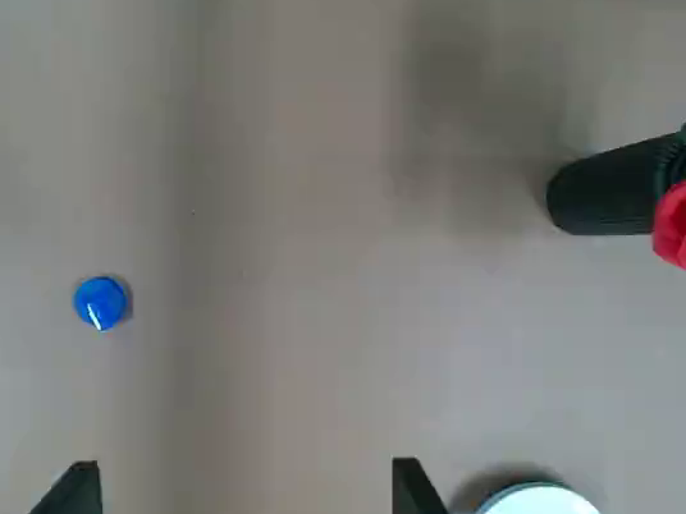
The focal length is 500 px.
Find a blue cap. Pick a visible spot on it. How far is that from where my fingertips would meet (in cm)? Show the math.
Where the fingertips would meet: at (250, 462), depth ~ 15.6 cm
Blue cap: at (101, 299), depth ~ 60.2 cm
Ahead = object depth - fingertip depth = 60.2 - 15.6 = 44.6 cm
Right of the fingertips ~ -20.6 cm
Down from the fingertips ~ -4.1 cm
Straight-line distance = sqrt(ahead**2 + right**2 + down**2) = sqrt(44.6**2 + (-20.6)**2 + (-4.1)**2) = 49.3 cm
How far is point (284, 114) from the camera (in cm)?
61.4
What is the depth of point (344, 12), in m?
0.603
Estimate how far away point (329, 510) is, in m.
0.654
